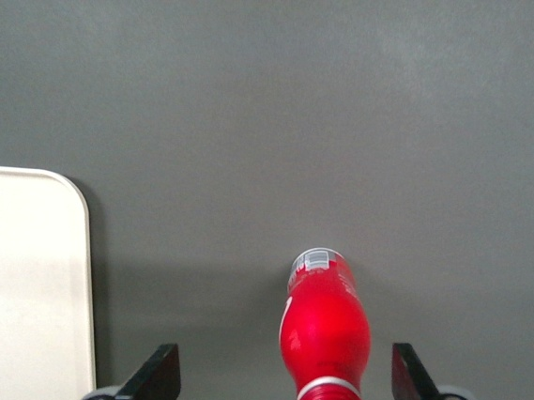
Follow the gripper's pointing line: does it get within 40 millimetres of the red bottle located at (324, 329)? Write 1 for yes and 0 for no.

1

